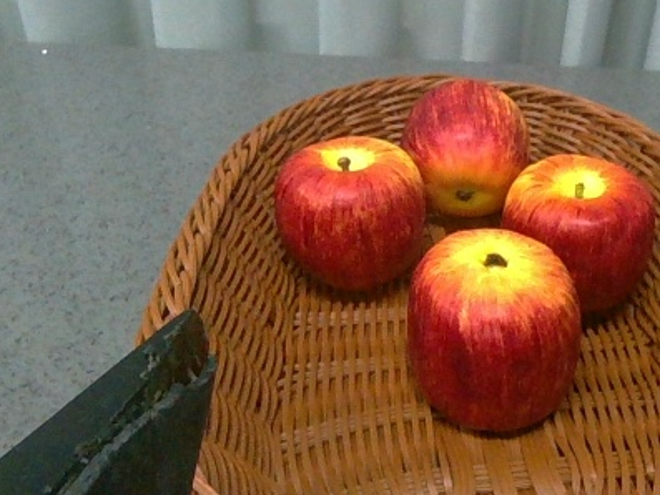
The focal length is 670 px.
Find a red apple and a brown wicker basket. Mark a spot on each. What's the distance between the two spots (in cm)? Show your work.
Red apple: pixel (586, 205), depth ≈ 28.1 cm
Brown wicker basket: pixel (331, 469), depth ≈ 23.8 cm
Difference across the image ≈ 13.9 cm
Depth difference = 28.1 − 23.8 = 4.3 cm
Distance = √(difference across the image² + depth difference²) = √(13.9² + 4.3²) = 14.5 cm
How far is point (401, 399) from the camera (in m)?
0.267
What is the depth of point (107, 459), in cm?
7.0
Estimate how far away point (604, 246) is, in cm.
27.7
